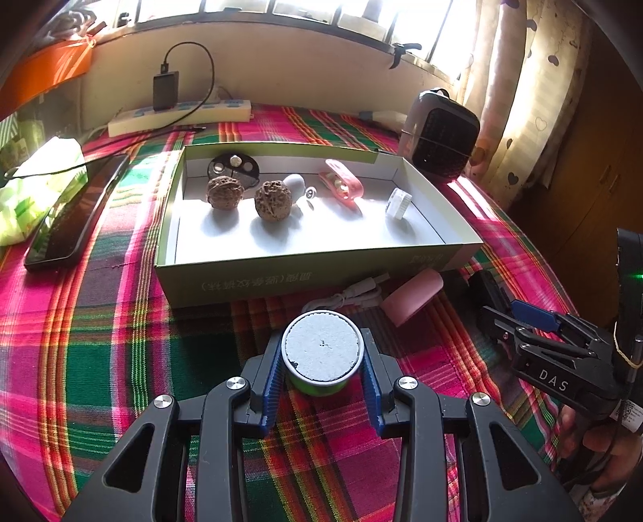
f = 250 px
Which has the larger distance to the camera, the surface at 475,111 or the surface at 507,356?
surface at 475,111
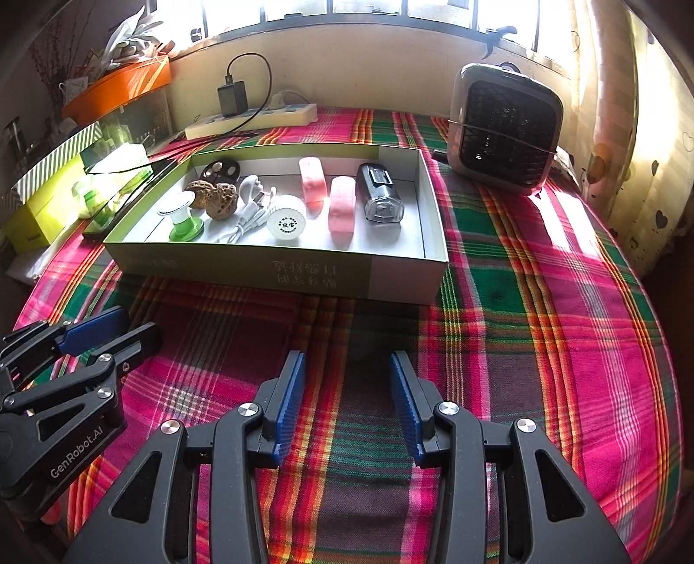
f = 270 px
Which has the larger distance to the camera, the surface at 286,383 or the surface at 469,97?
surface at 469,97
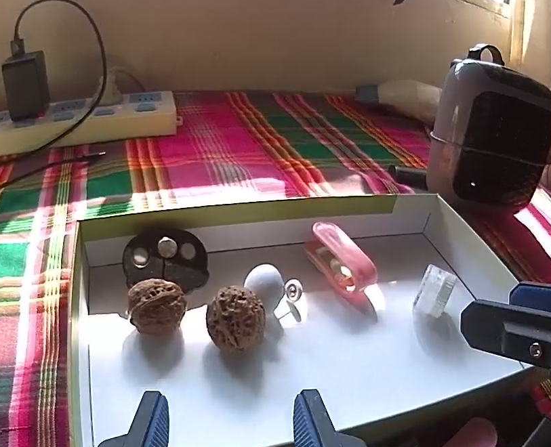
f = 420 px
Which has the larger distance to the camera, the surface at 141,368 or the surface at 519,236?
surface at 519,236
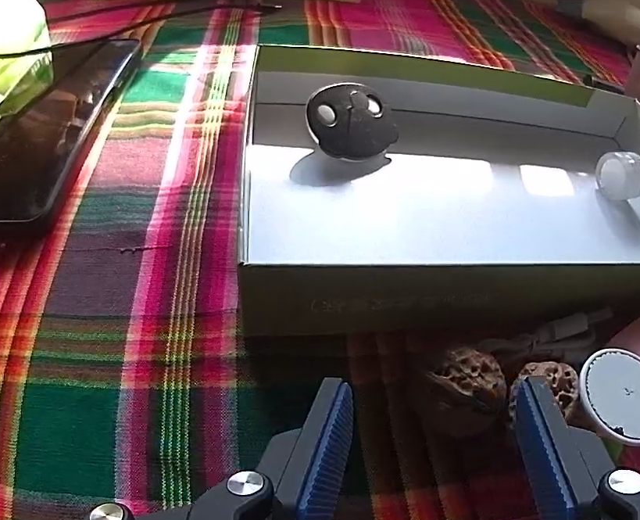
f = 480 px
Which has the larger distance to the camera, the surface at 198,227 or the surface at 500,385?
surface at 198,227
